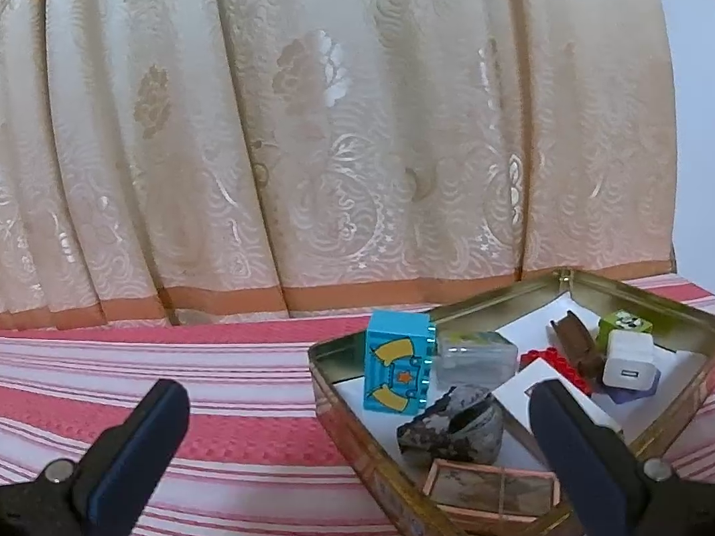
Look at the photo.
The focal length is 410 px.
Would it be false to say the white charger at [626, 360] is to the left of the blue toy block at [396, 370] from the camera's view? Return JSON.
=> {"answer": "yes"}
Which side of the frame, right or left, would you cut away to lose the white charger at [626, 360] while keeping the blue toy block at [396, 370]? Return JSON.
=> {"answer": "right"}
